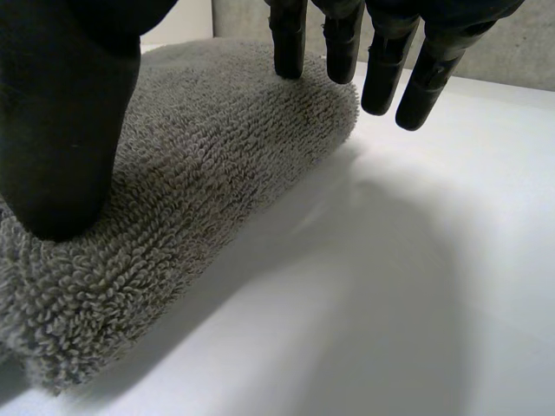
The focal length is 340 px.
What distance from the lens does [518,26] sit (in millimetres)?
498

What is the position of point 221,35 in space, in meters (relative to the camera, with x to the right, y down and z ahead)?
(-0.138, -0.443, 0.885)

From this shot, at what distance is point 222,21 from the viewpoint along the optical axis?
2.838 ft

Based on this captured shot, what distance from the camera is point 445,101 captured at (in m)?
0.431

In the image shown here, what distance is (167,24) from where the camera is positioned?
0.786 meters

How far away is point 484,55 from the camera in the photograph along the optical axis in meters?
0.537

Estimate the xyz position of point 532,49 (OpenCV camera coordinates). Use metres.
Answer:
(0.379, -0.228, 0.497)

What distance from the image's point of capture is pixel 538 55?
1.623 feet

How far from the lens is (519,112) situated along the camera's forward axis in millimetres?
401

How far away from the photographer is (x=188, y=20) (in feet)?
2.692

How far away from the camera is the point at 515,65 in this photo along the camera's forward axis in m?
0.517

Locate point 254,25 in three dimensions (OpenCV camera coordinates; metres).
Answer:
(-0.047, -0.426, 0.805)

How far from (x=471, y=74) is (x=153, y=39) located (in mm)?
659
